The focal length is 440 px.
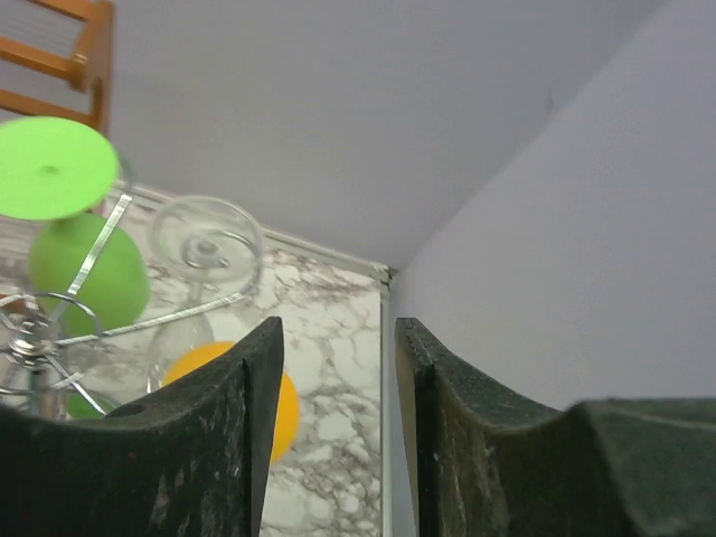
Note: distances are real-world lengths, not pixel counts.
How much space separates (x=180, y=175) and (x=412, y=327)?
24.31 inches

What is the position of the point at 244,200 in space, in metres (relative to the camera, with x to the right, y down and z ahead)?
(-0.183, -0.111, 0.698)

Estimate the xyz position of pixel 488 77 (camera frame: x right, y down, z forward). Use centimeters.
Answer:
(15.3, -23.1, 52.4)

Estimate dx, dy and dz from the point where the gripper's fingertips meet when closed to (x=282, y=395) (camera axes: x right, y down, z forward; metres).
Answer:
(-0.037, 0.052, 0.100)

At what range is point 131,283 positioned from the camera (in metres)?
0.34

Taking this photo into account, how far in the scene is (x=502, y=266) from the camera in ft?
1.88

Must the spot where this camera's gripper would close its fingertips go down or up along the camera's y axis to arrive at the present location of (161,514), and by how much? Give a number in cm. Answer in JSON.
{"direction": "down", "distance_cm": 1.6}

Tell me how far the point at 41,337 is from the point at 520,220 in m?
0.52

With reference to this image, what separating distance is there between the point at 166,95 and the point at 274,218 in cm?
24.6

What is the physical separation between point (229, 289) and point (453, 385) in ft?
0.68

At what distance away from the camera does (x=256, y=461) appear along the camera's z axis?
110 millimetres

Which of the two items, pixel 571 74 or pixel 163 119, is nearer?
pixel 571 74

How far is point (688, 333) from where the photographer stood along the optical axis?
345 millimetres

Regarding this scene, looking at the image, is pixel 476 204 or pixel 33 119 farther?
pixel 476 204

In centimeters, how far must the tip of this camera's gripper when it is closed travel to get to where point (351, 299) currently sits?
59.4

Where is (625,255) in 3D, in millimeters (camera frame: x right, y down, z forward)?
(252, -14, 414)

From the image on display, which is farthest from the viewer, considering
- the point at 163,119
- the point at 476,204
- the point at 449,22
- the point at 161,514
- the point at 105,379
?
the point at 476,204

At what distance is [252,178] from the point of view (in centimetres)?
66.2

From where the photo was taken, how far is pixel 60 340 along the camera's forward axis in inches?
8.74

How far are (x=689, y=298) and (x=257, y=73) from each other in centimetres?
50.1

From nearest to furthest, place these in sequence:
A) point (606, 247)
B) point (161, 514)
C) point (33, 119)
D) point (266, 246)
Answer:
1. point (161, 514)
2. point (33, 119)
3. point (606, 247)
4. point (266, 246)

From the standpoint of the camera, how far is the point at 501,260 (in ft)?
1.89

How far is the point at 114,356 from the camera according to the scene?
527 mm

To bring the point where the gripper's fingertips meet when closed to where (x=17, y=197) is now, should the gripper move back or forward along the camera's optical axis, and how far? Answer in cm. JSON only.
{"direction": "forward", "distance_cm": 8.8}

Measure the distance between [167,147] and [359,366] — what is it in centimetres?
42.5

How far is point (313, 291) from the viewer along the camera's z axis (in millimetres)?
715

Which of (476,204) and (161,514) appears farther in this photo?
(476,204)
